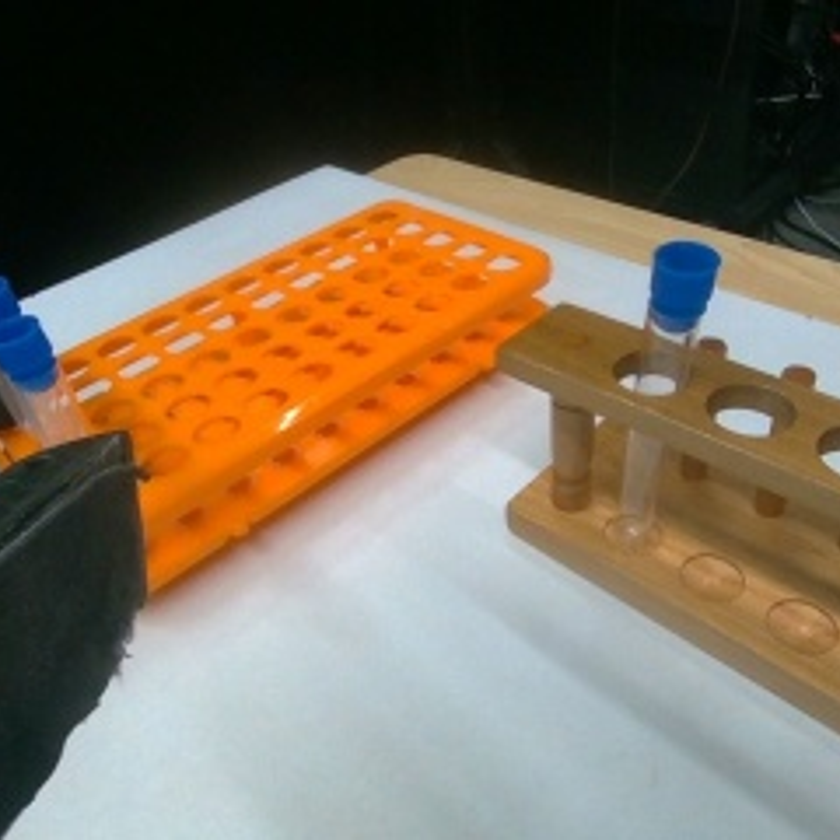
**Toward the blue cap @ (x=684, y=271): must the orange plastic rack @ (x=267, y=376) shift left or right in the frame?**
Right

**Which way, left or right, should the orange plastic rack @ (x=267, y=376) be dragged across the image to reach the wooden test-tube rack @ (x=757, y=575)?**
Right

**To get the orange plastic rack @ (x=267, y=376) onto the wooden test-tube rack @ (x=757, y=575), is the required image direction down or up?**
Down

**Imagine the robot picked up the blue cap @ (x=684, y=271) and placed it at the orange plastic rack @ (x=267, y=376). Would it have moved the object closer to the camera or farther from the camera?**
Farther

